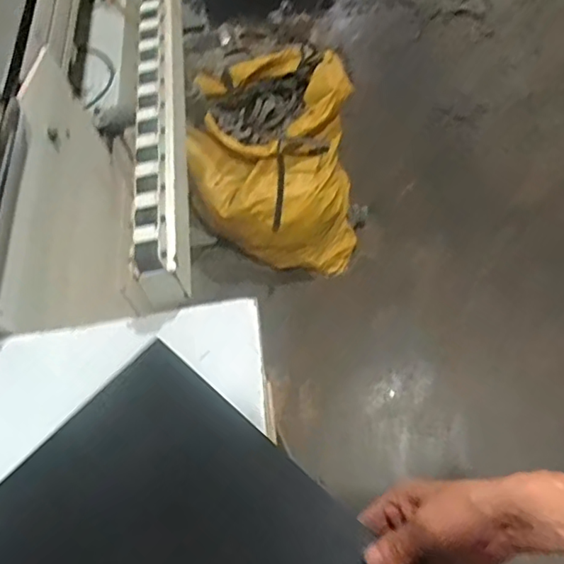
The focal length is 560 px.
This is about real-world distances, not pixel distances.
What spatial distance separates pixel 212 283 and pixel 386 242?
589 mm

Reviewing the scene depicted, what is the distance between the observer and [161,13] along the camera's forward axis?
2.931 feet

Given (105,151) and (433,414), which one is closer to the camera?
(105,151)

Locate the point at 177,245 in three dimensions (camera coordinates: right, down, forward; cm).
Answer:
(-12.4, -4.3, 66.6)

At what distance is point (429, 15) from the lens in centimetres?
249.3

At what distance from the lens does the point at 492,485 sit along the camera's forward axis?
43.9cm

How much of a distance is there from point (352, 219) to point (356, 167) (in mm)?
484

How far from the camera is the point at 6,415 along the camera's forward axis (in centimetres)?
64.7

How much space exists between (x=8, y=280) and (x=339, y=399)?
1.014 metres

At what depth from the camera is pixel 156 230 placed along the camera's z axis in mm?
636

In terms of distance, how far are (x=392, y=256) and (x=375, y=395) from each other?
515mm

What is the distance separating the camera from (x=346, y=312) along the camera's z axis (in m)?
1.694

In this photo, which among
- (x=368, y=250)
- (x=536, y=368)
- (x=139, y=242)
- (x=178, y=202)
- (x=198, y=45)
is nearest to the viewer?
(x=139, y=242)

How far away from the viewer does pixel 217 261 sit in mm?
1793

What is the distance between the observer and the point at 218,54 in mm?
2580

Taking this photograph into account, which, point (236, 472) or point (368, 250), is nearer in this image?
point (236, 472)

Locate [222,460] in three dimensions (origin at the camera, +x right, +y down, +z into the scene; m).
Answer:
(-0.129, 0.383, 1.209)

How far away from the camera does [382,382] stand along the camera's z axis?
153.3 cm

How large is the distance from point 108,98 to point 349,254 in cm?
84.3

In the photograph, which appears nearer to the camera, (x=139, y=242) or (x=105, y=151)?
(x=139, y=242)

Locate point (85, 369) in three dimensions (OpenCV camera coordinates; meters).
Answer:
(-0.233, 0.104, 0.666)

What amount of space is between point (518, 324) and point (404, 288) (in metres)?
0.347

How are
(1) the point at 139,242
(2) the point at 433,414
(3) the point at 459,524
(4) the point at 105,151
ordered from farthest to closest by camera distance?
1. (2) the point at 433,414
2. (4) the point at 105,151
3. (1) the point at 139,242
4. (3) the point at 459,524
